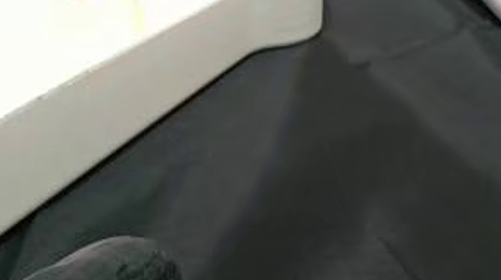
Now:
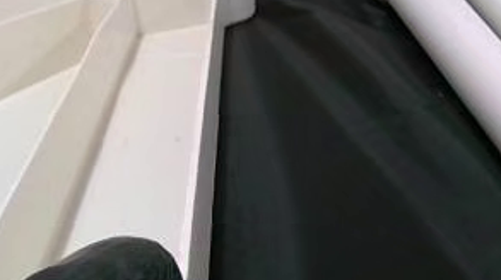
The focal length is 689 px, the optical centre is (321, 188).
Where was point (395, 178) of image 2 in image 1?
[449, 99]
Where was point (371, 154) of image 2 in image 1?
[424, 79]
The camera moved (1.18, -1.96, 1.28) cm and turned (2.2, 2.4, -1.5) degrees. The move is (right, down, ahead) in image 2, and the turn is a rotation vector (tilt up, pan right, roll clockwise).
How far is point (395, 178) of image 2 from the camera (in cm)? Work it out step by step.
Same point in image 1: (449, 99)
Lens distortion: small
Corrected for the turn = (449, 99) rotated by (-2.2, -2.4, 1.5) degrees = (421, 129)
Shift in y = 129 − 178 = -49 px
Pixels from centre = 129 − 188 = -59 px
Depth = (focal length × move down − pixels from centre × move ahead) ÷ shift = (689 × (-1.96) − (-59) × 1.28) ÷ (-49) = (-1350.44 − (-75.52)) ÷ (-49) = -1274.92 ÷ (-49) = 26.0 cm
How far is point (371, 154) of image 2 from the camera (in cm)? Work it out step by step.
Same point in image 1: (424, 79)
Lens distortion: small
Corrected for the turn = (424, 79) rotated by (-2.2, -2.4, 1.5) degrees = (397, 109)
Shift in y = 109 − 154 = -45 px
Pixels from centre = 109 − 188 = -79 px
Depth = (focal length × move down − pixels from centre × move ahead) ÷ shift = (689 × (-1.96) − (-79) × 1.28) ÷ (-45) = (-1350.44 − (-101.12)) ÷ (-45) = -1249.32 ÷ (-45) = 27.8 cm
